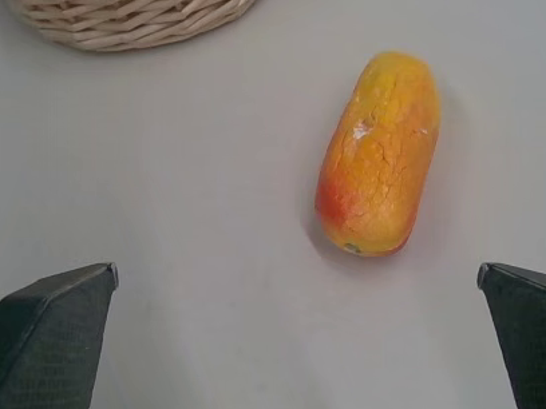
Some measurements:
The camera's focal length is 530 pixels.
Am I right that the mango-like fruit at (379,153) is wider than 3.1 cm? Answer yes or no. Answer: yes
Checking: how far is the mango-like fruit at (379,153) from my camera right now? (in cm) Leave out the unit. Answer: 22.7
